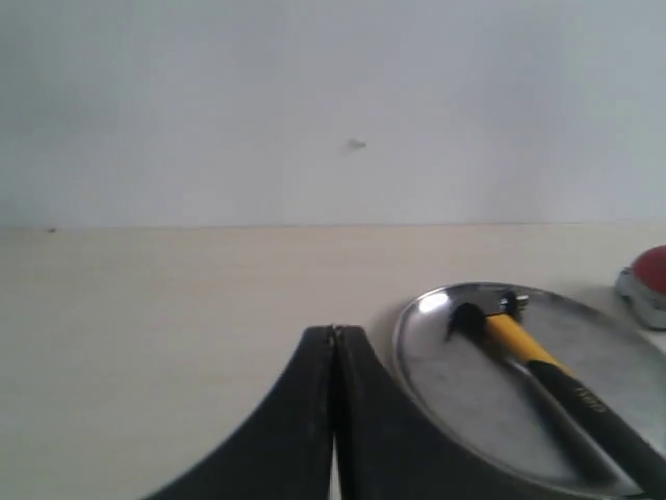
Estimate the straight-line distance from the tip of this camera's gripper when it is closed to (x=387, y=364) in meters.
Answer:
0.369

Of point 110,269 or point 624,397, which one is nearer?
point 624,397

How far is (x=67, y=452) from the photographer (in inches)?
14.73

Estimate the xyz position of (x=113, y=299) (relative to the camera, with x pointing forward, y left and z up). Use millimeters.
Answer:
(540, 228, -76)

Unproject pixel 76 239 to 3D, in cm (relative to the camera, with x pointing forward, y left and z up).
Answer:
(64.9, 32.0, -1.6)

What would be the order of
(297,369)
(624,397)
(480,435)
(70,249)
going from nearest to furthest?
1. (297,369)
2. (480,435)
3. (624,397)
4. (70,249)

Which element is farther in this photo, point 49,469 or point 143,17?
point 143,17

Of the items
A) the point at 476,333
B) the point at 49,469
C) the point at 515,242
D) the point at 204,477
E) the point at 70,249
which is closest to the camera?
the point at 204,477

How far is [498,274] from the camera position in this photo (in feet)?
2.038

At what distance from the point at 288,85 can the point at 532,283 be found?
0.370 meters

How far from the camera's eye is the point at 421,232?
2.333 feet

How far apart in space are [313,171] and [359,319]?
8.91 inches

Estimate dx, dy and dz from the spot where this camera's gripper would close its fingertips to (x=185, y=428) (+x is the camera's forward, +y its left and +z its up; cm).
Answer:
(27.7, 11.4, -12.3)

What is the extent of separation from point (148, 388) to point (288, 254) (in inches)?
9.92

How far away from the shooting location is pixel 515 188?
0.723m

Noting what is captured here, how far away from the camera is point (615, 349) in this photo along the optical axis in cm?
50.0

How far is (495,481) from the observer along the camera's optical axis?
0.062m

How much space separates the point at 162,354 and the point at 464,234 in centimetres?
43.1

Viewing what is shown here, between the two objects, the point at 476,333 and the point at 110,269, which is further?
the point at 110,269

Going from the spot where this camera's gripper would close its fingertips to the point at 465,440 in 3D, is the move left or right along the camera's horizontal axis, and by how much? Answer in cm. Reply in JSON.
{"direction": "right", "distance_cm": 10.2}

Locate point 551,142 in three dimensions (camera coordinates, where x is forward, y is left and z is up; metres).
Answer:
(0.695, -0.295, 0.114)

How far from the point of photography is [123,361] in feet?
1.505

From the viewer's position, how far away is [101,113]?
23.56 inches

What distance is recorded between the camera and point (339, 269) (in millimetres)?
614

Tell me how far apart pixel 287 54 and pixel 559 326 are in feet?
1.373

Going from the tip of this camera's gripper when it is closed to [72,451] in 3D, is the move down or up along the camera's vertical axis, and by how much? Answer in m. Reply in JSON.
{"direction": "down", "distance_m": 0.131}
